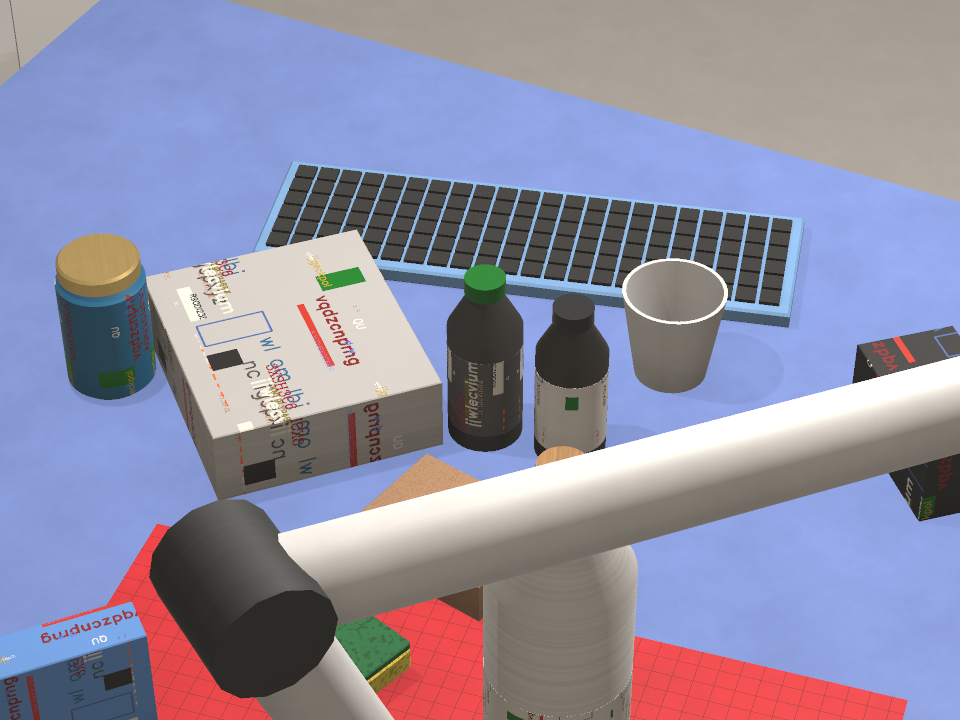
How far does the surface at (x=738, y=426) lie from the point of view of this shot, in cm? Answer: ~109 centimeters.
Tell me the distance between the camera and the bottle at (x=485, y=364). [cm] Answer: ~174 centimeters.
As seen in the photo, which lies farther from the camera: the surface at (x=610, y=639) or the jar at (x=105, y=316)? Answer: The jar at (x=105, y=316).
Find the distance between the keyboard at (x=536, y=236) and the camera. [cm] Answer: ~197 centimeters.
